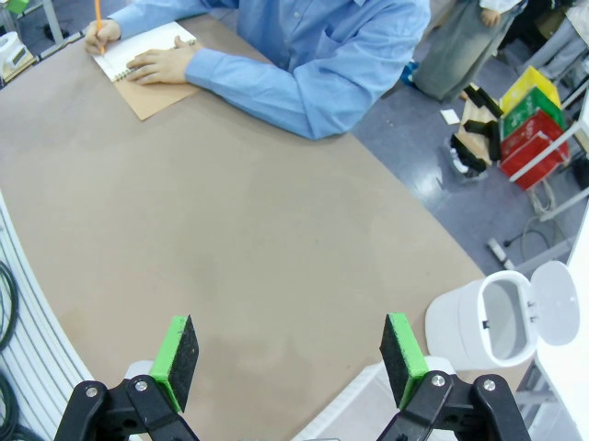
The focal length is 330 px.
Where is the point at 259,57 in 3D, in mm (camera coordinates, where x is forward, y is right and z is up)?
(647, -74, 366)

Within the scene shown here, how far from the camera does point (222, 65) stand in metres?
0.545

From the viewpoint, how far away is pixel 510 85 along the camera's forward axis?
2424 mm

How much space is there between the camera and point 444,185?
1761 millimetres

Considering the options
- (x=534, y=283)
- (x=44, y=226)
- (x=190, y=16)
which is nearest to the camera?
(x=534, y=283)

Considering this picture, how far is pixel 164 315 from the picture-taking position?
1.416ft

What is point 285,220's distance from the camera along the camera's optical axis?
51.9cm

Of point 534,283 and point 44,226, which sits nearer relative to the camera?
point 534,283

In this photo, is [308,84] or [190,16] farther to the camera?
[190,16]

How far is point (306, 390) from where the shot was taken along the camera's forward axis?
0.429m

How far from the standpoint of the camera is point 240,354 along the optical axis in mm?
433

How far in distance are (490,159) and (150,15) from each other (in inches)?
81.05

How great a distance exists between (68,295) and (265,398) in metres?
0.324

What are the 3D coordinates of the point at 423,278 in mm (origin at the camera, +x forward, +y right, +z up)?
(527, 216, -84)

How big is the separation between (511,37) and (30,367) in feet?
14.384

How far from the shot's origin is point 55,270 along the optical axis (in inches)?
16.45

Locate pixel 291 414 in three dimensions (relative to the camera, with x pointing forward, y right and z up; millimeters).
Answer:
(412, -4, -258)

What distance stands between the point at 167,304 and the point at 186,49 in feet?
1.651

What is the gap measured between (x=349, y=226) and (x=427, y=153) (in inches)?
59.92

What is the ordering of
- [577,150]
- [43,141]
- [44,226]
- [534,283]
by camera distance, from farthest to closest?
[577,150] > [43,141] > [44,226] > [534,283]

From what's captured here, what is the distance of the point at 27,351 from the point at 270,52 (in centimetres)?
83.3

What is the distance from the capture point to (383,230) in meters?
0.546

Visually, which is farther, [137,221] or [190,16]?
[190,16]
